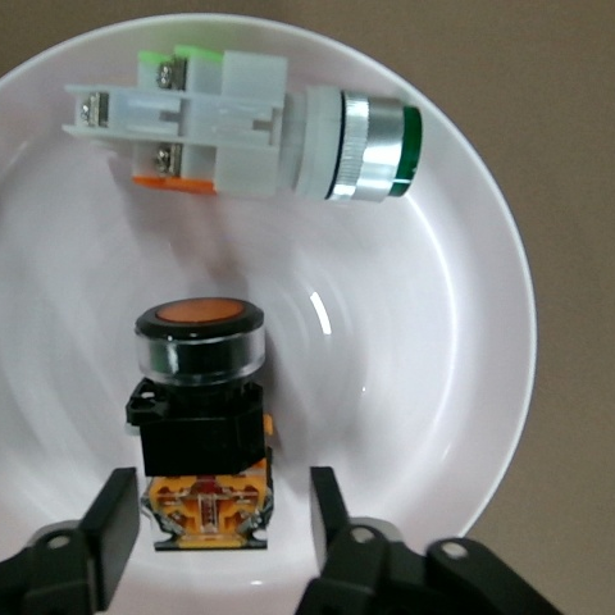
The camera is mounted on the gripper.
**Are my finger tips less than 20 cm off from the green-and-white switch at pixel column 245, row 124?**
Yep

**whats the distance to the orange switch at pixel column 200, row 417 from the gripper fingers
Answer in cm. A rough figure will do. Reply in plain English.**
The gap from the gripper tips to the orange switch at pixel column 200, row 417 is around 5 cm.

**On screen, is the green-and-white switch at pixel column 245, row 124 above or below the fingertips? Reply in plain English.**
The green-and-white switch at pixel column 245, row 124 appears above the fingertips in the photo.

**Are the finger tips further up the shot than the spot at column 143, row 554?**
Yep.

